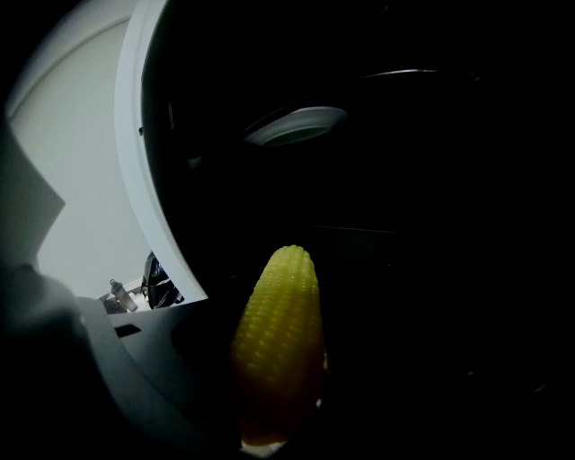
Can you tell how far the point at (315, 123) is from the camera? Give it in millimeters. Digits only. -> 154
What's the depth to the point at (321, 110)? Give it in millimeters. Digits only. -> 138
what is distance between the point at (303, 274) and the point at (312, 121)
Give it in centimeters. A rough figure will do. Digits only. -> 18
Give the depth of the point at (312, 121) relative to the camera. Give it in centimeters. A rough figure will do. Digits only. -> 15
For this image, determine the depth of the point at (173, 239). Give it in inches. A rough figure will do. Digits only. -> 6
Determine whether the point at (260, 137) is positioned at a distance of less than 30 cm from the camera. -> Yes
